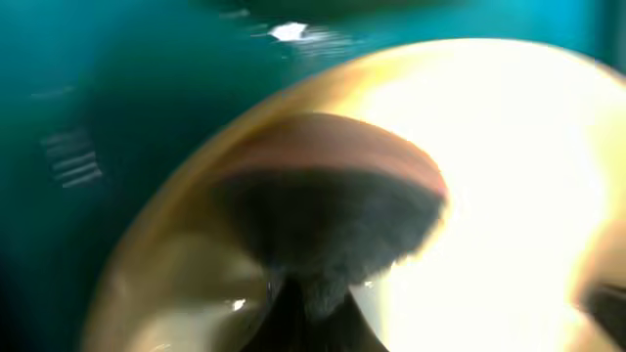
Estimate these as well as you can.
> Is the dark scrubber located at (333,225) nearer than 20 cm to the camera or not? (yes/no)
Yes
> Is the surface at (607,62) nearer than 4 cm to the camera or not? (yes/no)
No
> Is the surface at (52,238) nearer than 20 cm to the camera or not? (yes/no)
Yes
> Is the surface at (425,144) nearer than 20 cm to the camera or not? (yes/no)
Yes
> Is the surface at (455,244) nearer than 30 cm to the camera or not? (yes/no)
Yes
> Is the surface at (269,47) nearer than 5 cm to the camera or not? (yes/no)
No
